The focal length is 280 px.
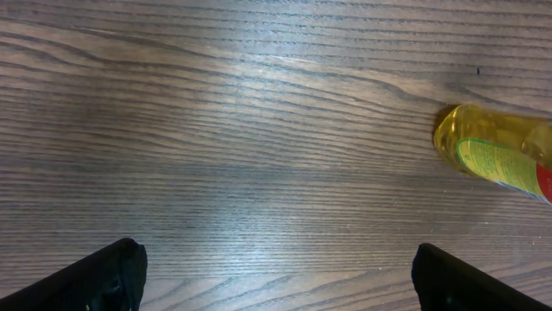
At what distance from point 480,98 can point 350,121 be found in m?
0.112

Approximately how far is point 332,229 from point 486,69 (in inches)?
6.72

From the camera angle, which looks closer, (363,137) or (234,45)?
(234,45)

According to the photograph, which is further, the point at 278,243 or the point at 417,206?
the point at 417,206

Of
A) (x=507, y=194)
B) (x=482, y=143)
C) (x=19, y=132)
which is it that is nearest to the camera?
(x=19, y=132)

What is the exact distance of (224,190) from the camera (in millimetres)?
194

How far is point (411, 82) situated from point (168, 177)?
18.2 centimetres

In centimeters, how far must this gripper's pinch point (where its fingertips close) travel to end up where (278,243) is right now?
12.5

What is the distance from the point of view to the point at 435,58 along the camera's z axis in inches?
7.88

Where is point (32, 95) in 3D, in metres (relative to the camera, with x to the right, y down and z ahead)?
(-0.134, -0.033, 0.152)

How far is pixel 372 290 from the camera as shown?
253 mm

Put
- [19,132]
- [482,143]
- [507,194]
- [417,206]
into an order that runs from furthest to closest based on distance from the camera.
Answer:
1. [507,194]
2. [417,206]
3. [482,143]
4. [19,132]

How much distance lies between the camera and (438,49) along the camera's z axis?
0.652 ft

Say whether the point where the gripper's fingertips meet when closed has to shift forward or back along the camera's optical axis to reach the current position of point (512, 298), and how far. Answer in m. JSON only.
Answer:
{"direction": "back", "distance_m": 0.035}

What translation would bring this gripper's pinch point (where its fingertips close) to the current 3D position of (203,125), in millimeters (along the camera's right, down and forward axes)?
(-46, -53, 82)

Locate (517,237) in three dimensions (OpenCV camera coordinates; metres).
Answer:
(0.239, 0.081, 0.276)

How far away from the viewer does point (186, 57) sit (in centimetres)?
16.4

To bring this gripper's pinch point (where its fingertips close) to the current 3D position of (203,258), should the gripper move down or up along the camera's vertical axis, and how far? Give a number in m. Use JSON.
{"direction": "down", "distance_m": 0.042}

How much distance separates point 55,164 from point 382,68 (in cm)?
21.7

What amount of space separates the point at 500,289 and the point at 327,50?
15.5 centimetres

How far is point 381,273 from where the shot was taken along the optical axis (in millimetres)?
249

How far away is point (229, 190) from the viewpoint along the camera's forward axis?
0.194 metres

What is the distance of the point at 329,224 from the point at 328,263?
3.7 cm

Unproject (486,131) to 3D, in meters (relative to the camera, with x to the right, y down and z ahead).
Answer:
(0.134, -0.016, 0.178)

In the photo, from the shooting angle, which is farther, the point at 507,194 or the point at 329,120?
the point at 507,194

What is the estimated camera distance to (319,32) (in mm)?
177

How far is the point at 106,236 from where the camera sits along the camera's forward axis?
0.604ft
